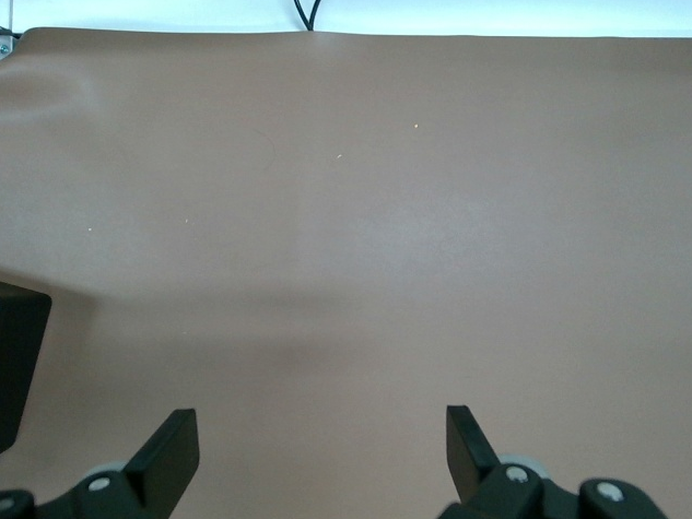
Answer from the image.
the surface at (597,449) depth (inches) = 22.2
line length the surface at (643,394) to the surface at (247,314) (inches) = 21.6
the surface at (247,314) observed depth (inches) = 23.0
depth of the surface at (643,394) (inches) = 22.1
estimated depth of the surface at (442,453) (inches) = 22.5
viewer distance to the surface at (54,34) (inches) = 23.5
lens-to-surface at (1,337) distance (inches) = 20.5
